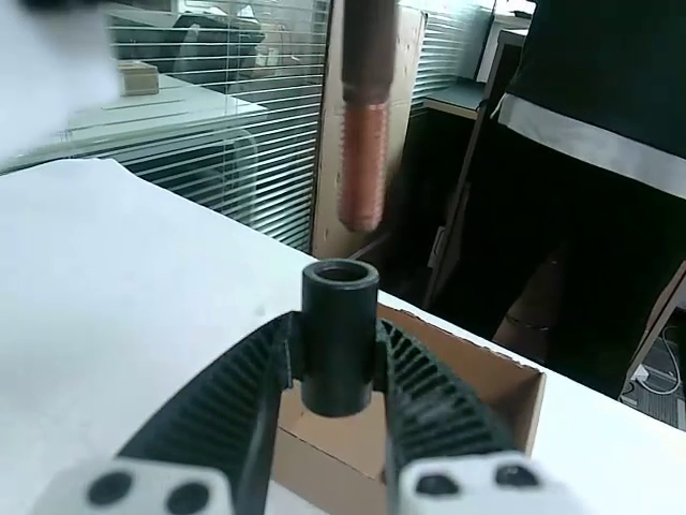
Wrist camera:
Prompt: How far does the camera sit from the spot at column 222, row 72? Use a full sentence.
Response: From the viewpoint of this photo, the spot at column 222, row 72 is 934 mm away.

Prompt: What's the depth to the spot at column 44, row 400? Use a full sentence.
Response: The z-distance from the camera to the spot at column 44, row 400 is 334 mm.

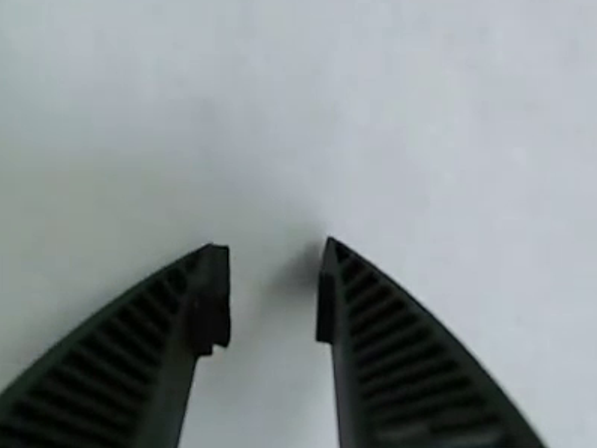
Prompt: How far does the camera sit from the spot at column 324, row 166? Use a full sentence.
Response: From the viewpoint of this photo, the spot at column 324, row 166 is 141 mm away.

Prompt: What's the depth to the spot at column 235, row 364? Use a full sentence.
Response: The z-distance from the camera to the spot at column 235, row 364 is 150 mm.

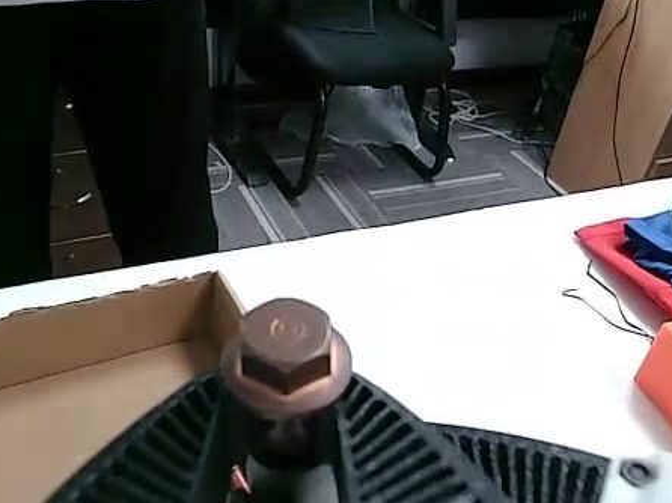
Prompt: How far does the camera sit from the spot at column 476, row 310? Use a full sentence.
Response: From the viewpoint of this photo, the spot at column 476, row 310 is 498 mm away.

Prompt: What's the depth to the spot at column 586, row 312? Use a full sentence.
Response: The z-distance from the camera to the spot at column 586, row 312 is 510 mm.

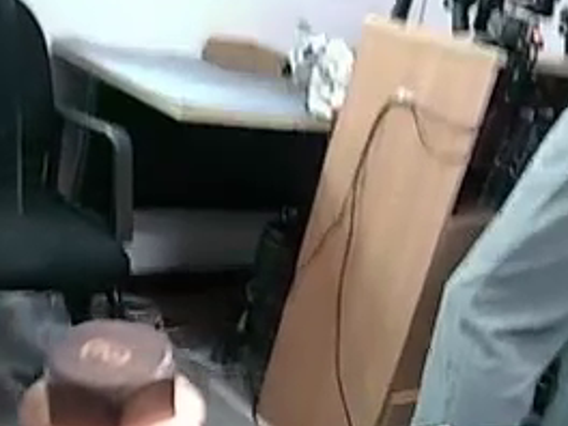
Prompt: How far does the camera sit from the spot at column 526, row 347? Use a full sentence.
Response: From the viewpoint of this photo, the spot at column 526, row 347 is 1704 mm away.

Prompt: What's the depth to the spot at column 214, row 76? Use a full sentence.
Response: The z-distance from the camera to the spot at column 214, row 76 is 2592 mm.

